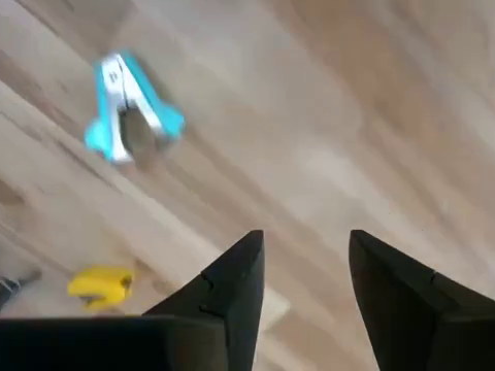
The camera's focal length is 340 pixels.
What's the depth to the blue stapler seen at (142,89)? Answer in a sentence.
Its depth is about 18.1 cm.
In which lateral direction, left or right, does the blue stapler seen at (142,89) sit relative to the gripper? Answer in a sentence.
For the blue stapler seen at (142,89), it's left.
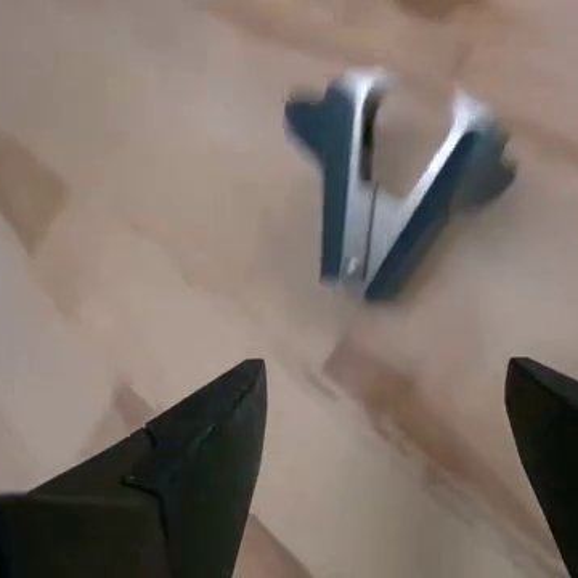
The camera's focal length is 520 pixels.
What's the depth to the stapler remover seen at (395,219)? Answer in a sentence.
Its depth is about 13.6 cm.
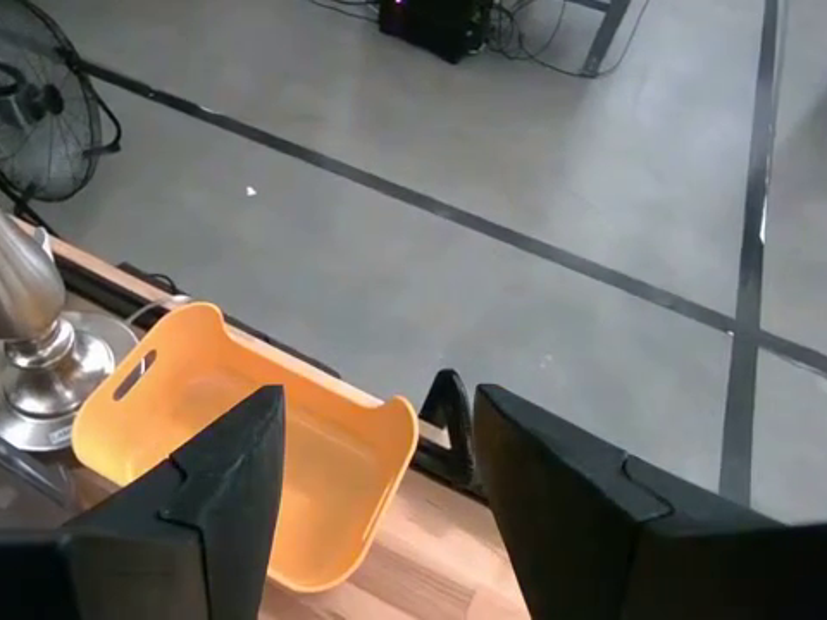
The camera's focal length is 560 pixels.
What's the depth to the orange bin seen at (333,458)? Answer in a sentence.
Its depth is about 43.3 cm.
